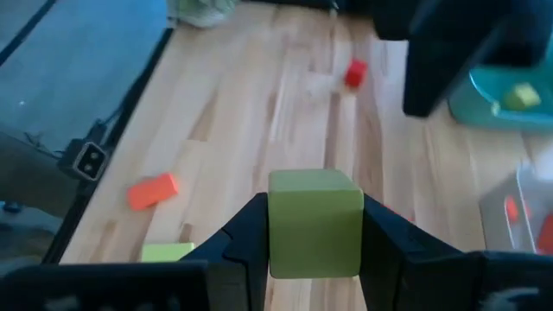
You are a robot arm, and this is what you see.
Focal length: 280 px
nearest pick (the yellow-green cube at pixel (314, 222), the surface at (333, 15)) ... yellow-green cube at pixel (314, 222)
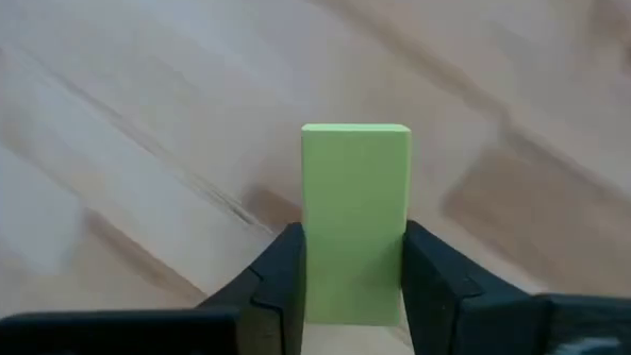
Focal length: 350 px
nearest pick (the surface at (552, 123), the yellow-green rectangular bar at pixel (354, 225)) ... yellow-green rectangular bar at pixel (354, 225)
